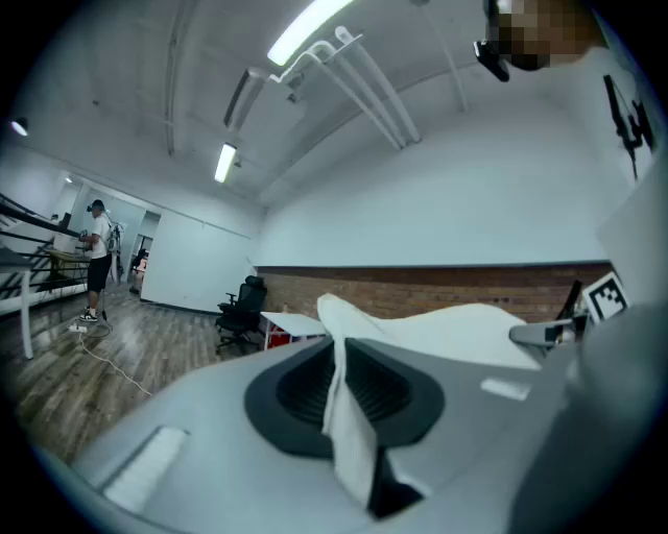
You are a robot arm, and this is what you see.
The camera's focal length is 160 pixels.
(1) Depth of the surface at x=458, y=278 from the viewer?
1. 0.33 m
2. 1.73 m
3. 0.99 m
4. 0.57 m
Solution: 3
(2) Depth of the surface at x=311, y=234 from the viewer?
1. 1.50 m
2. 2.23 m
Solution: 2
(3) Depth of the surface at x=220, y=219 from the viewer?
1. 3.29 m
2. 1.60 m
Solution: 1
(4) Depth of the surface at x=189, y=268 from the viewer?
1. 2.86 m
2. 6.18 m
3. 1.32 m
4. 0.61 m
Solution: 1
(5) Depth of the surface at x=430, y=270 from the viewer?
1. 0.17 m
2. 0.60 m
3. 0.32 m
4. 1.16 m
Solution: 4
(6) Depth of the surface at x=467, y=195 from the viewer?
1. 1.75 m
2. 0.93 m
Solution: 2
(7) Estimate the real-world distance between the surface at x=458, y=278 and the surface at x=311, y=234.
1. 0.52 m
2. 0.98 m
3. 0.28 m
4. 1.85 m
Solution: 4
